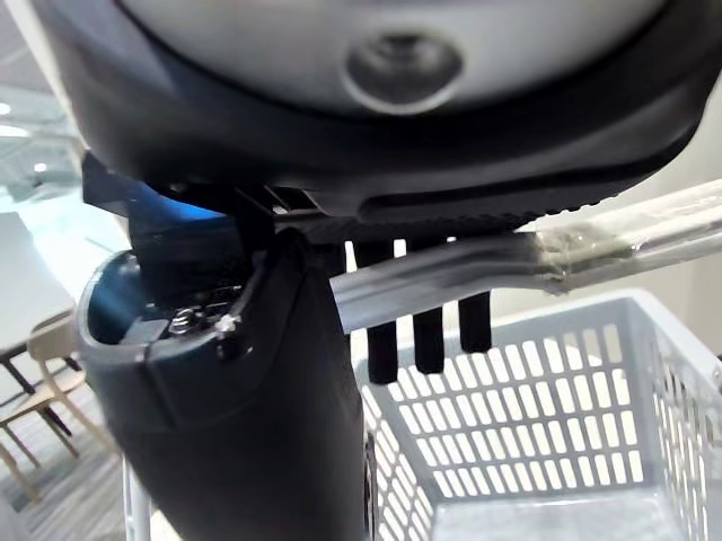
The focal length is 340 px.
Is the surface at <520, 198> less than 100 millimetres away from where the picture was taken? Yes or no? Yes.
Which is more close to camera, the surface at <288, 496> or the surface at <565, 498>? The surface at <288, 496>.
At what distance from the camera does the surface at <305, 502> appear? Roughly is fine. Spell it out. Sixty-four millimetres.
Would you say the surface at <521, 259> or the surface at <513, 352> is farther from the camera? The surface at <513, 352>.
